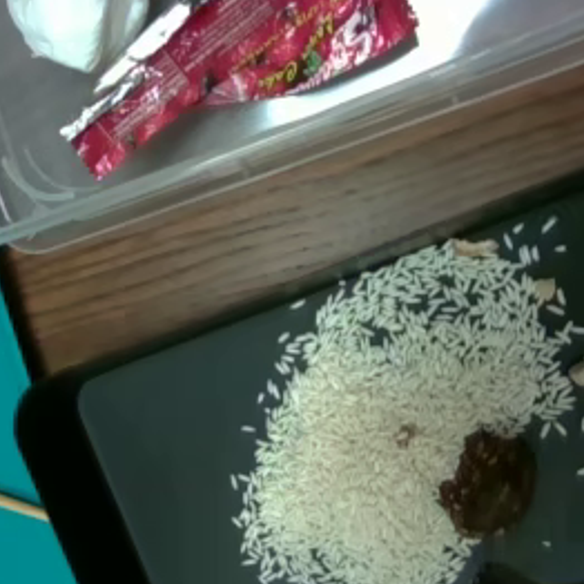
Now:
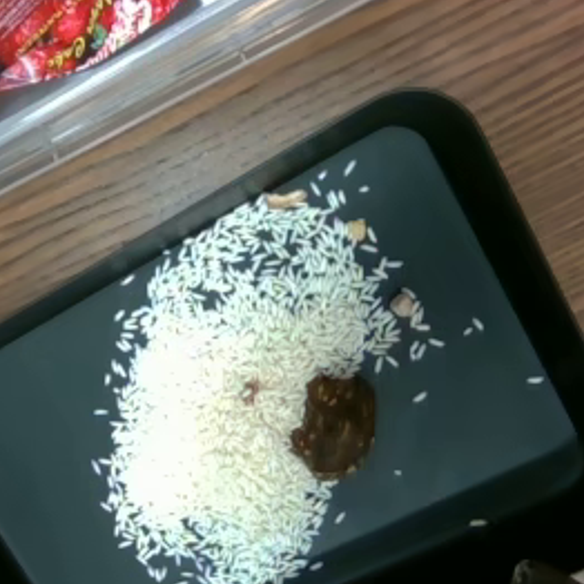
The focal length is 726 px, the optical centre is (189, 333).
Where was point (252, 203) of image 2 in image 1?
[439, 247]
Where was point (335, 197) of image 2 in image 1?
[528, 252]
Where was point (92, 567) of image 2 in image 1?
[212, 578]
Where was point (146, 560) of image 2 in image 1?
[267, 582]
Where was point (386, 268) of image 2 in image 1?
[571, 333]
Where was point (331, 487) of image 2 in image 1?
[472, 545]
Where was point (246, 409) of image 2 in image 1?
[398, 451]
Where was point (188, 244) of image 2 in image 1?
[365, 278]
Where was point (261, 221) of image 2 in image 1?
[445, 266]
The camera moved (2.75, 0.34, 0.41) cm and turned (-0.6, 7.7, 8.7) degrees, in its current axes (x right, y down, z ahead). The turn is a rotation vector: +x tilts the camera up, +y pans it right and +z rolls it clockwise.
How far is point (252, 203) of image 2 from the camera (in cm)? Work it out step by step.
Match in image 1: (439, 247)
Lens distortion: small
Corrected for the turn = (439, 247) rotated by (0.6, -7.7, -8.7) degrees = (319, 214)
Parallax in x = 319 - 252 = 67 px
Pixels from centre = 319 - 189 = 130 px
Depth = (focal length * move right - pixels from centre * move ahead) / parallax = (726 * 2.75 - 130 * 0.41) / 67 = (1996.5 - 53.3) / 67 = 1943.2 / 67 = 29.0 cm
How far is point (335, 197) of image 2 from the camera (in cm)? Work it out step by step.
Match in image 1: (528, 252)
Lens distortion: small
Corrected for the turn = (528, 252) rotated by (0.6, -7.7, -8.7) degrees = (401, 208)
Parallax in x = 401 - 335 = 66 px
Pixels from centre = 401 - 189 = 212 px
Depth = (focal length * move right - pixels from centre * move ahead) / parallax = (726 * 2.75 - 212 * 0.41) / 66 = (1996.5 - 86.92) / 66 = 1909.58 / 66 = 28.9 cm
